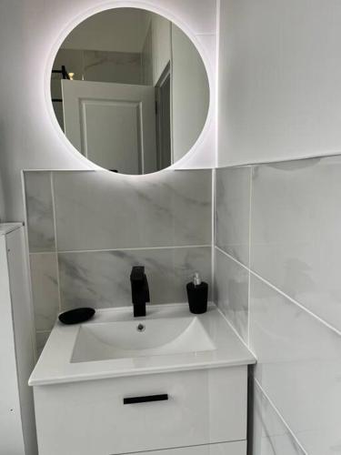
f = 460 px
Input: Which is bigger, the black soap dish or the white sink basin at x=136, y=346? Tell me briefly.
Output: The white sink basin, in real size.
Input: If I drew a straight line from the black soap dispenser at x=197, y=295 to the black soap dish at x=76, y=316, how long would it be? Tell me briefly.
Output: Close to 0.42 m.
Input: Looking at the picture, what's the actual width of the black soap dispenser? Tell me briefly.
Output: I'd say 0.07 m.
Input: What depth would a depth sensor at the camera report for the white sink basin at x=136, y=346? Tell me briefly.
Output: Maybe 1.56 m.
